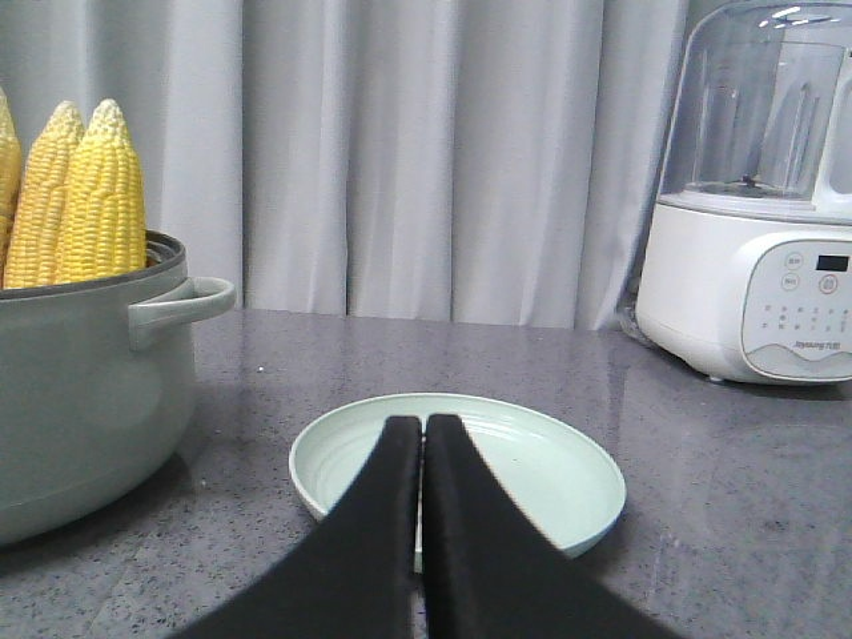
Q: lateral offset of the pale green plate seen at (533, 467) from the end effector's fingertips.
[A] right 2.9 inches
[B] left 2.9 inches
[A]
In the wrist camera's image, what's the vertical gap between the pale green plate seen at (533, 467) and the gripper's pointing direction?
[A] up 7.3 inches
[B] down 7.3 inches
[B]
